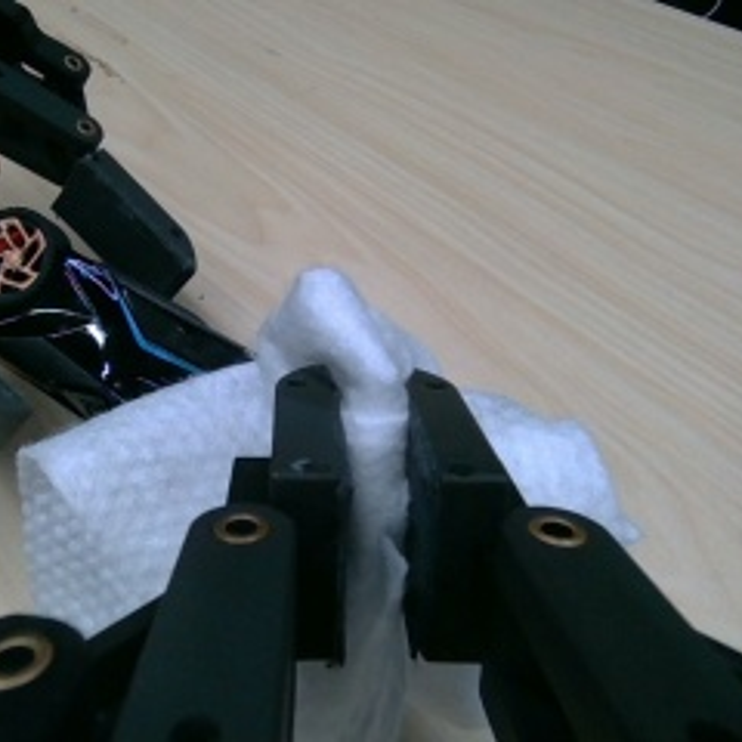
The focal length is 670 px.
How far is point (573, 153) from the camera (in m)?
0.303
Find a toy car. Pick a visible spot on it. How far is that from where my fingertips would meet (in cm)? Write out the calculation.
Where the fingertips would meet: pixel (346, 410), depth ≈ 11.2 cm
Toy car: pixel (94, 338), depth ≈ 14.7 cm
Forward = object depth − fingertip depth = 14.7 − 11.2 = 3.5 cm
Right of the fingertips ≈ -5.2 cm
Down from the fingertips ≈ -1.4 cm
Distance = √(forward² + right² + down²) = √(3.5² + (-5.2)² + (-1.4)²) = 6.4 cm
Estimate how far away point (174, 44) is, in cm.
35.8
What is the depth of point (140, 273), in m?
0.184
